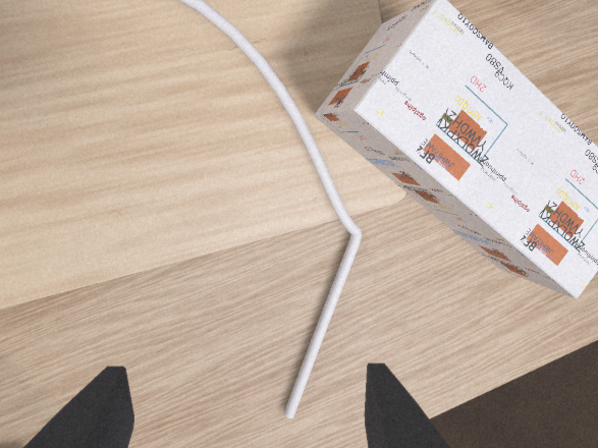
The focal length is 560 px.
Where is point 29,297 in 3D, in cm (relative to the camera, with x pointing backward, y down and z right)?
(-29.6, 3.9, -14.4)

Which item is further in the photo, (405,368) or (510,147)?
(405,368)

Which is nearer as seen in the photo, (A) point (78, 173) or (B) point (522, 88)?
(B) point (522, 88)

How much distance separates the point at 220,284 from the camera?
0.321m

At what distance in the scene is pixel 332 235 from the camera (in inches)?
13.08

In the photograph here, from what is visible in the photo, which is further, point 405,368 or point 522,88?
point 405,368

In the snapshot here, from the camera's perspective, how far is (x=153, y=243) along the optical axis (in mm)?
307

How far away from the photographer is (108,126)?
11.53 inches

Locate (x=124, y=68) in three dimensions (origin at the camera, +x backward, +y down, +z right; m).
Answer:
(-0.291, -0.081, -0.091)

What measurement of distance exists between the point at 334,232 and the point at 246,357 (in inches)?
3.58

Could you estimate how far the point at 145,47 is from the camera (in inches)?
11.47

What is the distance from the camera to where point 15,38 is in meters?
0.277

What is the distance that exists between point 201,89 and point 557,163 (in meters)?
0.186

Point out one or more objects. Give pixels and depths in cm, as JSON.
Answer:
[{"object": "box", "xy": [478, 147], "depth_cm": 26.6}]

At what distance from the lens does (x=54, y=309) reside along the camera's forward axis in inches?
11.88

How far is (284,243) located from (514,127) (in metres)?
0.138

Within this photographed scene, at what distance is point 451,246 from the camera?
35.2 centimetres

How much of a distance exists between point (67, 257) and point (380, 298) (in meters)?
0.183
